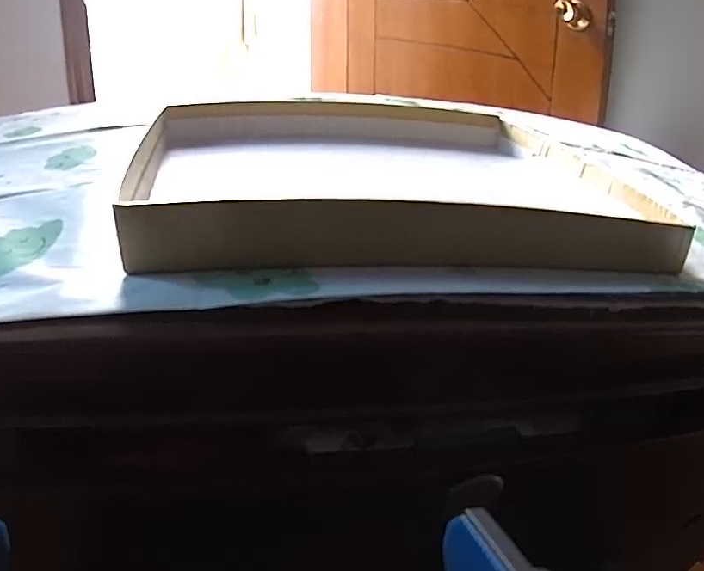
The surface at (509,4) from the surface at (382,190), distance, in mm? No need to be exact. Format: JSON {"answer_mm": 948}
Which is closer to the camera if you compare the surface at (382,190) and the surface at (481,449)? Format: JSON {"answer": "surface at (481,449)"}
Is the surface at (113,121) at a shallower depth than the surface at (296,315)? Format: JSON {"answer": false}
Between the surface at (113,121) and the surface at (481,449), what's the distance, in mm? No need to be exact. Format: JSON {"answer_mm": 456}
Depth check: which is nearer the camera, the surface at (577,297) or the surface at (509,4)? Format: JSON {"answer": "surface at (577,297)"}
Tell me how far into the scene the surface at (31,184) sits, measured from the camera. Use mm. No need to be exact. Format: JSON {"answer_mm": 295}
